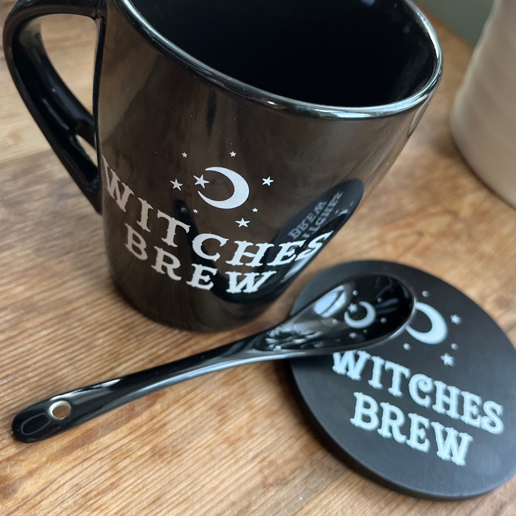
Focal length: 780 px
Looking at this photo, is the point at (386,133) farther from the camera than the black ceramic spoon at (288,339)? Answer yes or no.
no
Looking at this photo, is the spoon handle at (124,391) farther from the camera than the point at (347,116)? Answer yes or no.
yes
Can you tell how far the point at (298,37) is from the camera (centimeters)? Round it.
about 25 centimeters
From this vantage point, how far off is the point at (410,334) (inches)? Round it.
about 11 inches
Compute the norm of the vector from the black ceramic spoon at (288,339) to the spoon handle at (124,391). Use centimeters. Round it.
about 6 centimeters
